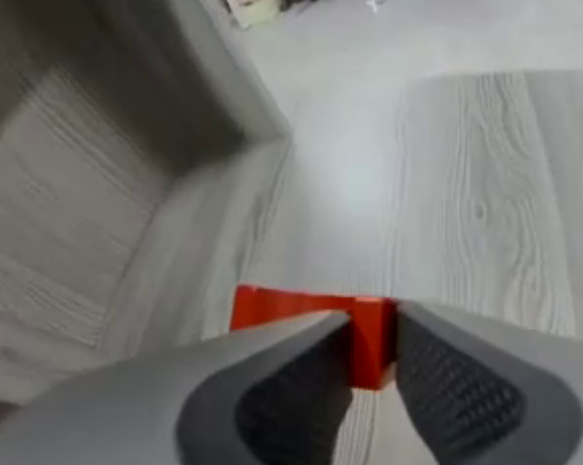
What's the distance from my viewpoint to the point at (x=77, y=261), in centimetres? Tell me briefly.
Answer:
Its depth is about 25.7 cm.
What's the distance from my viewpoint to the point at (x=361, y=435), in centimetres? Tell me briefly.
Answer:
Its depth is about 16.9 cm.
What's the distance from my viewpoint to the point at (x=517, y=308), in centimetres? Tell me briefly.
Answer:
Its depth is about 15.8 cm.
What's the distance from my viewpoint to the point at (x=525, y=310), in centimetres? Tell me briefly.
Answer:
Its depth is about 15.6 cm.
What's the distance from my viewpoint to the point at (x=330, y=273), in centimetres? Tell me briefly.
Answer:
Its depth is about 21.9 cm.
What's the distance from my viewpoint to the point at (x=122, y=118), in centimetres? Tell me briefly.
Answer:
Its depth is about 26.8 cm.
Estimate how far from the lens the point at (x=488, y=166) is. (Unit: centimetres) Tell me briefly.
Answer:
I'd say 20.1 cm.
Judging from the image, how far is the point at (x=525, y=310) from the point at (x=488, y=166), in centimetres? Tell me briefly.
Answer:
About 11.2 cm, straight-line.
